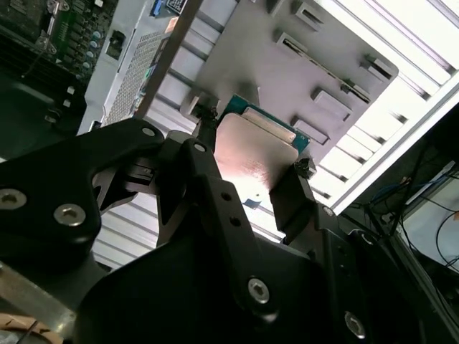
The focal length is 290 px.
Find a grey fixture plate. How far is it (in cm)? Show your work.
Location: (247, 56)
Endpoints: (227, 24), (353, 124)
Size in pixels = sqrt((353 - 227)^2 + (124 - 24)^2) = 161 px
True size: about 21.6 cm
Depth = focal length * true size / size in pixels = 290 * 21.6 / 161 = 38.9 cm
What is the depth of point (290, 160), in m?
0.150
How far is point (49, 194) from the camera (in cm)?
6.6
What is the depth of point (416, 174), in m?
1.320
